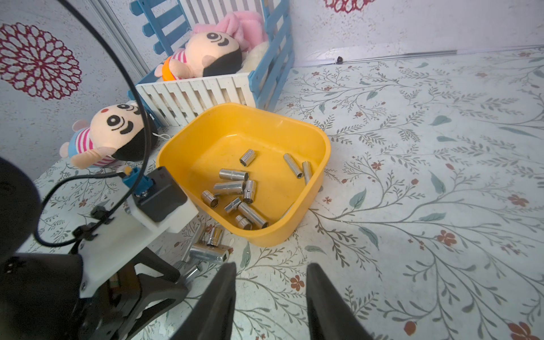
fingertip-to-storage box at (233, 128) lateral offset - 7 centimeters to the left
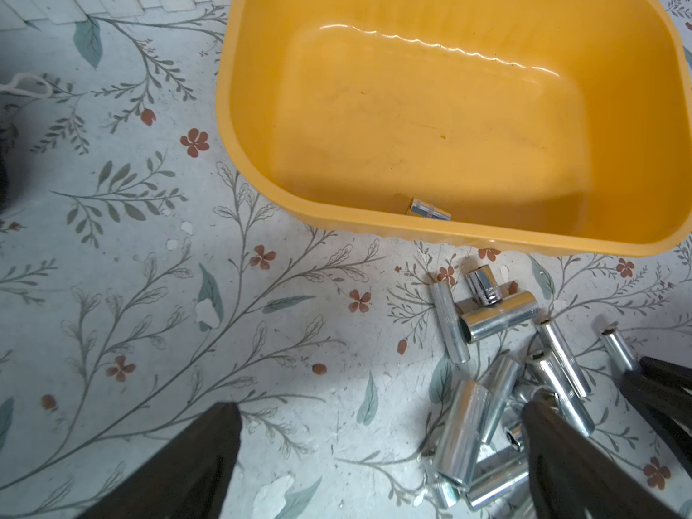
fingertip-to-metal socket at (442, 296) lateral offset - 3 centimeters to the right
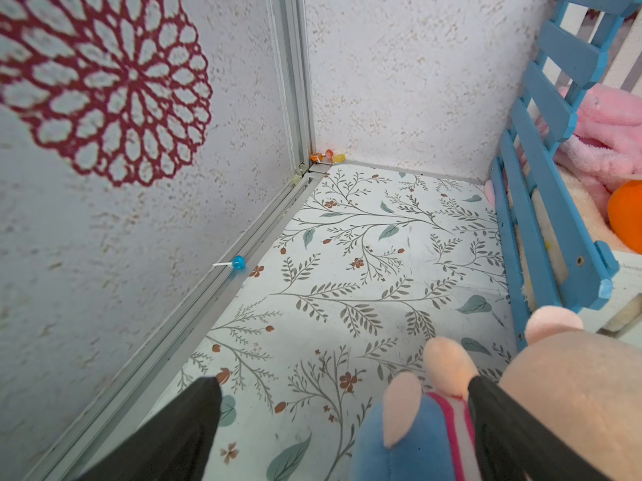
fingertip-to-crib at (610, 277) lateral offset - 14 centimeters to the right
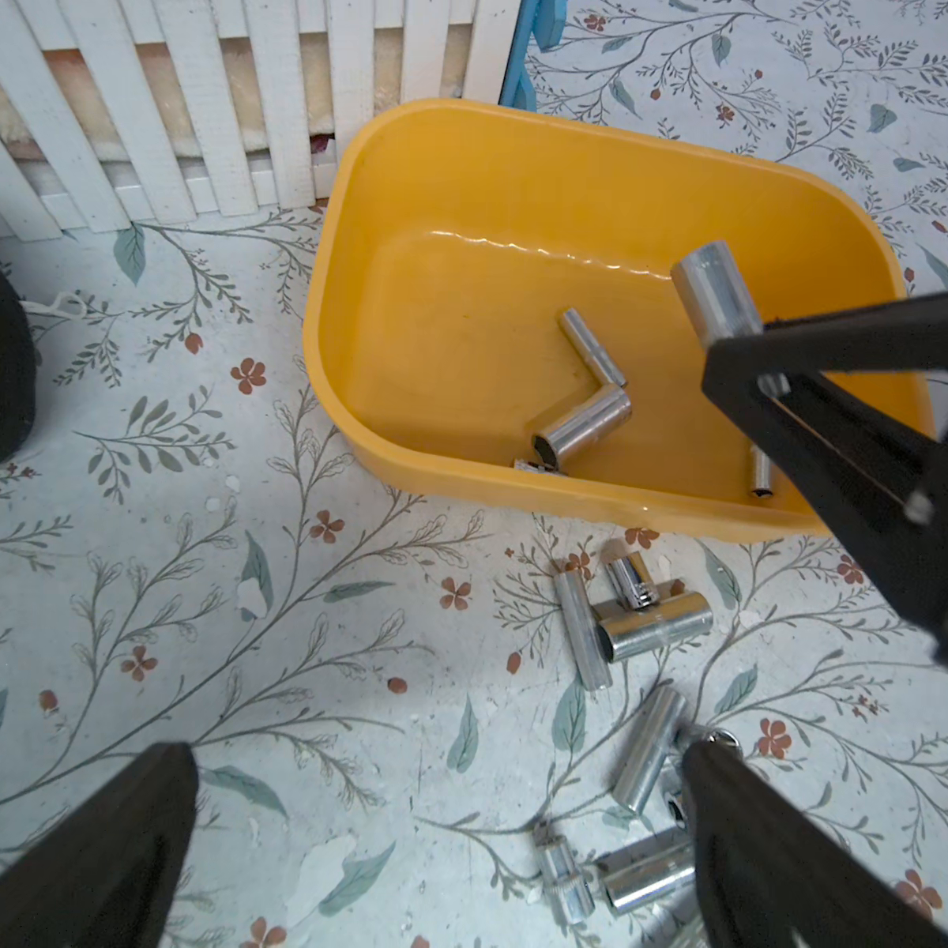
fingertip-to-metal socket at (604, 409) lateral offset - 7 centimeters to the right
